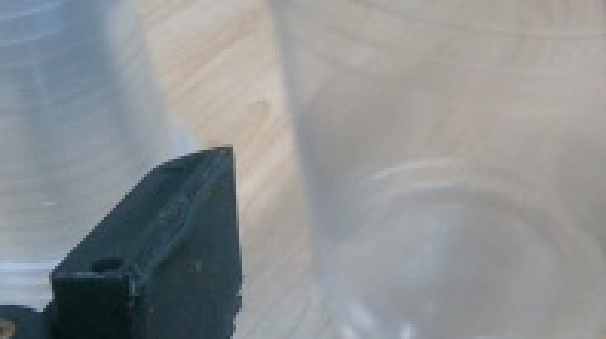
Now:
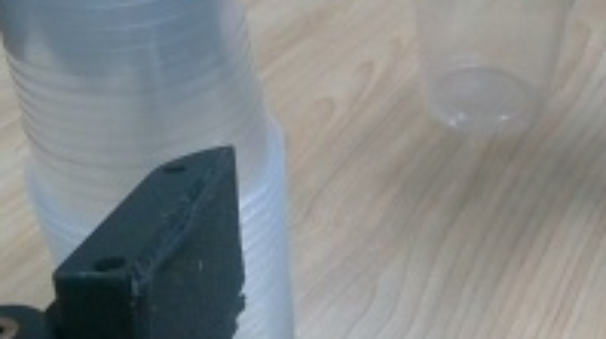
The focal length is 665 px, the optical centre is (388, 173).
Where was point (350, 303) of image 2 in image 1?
[283, 316]
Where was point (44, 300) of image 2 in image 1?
out of view
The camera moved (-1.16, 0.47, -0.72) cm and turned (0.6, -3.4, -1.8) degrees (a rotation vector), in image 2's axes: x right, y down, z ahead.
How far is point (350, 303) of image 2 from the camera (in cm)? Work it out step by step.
Match in image 1: (283, 316)
Lens distortion: small
Without the rotation = (283, 316) rotated by (-0.6, 3.4, 1.8) degrees = (318, 319)
Parallax in x = 318 - 350 = -32 px
Pixels from centre = 318 - 388 = -70 px
Depth = (focal length * move right - pixels from centre * move ahead) / parallax = (665 * (-1.16) - (-70) * (-0.72)) / (-32) = (-771.4 - 50.4) / (-32) = -821.8 / (-32) = 25.7 cm
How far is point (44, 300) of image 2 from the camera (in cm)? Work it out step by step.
Match in image 1: out of view, so can't triangulate
Estimated depth: about 25.9 cm
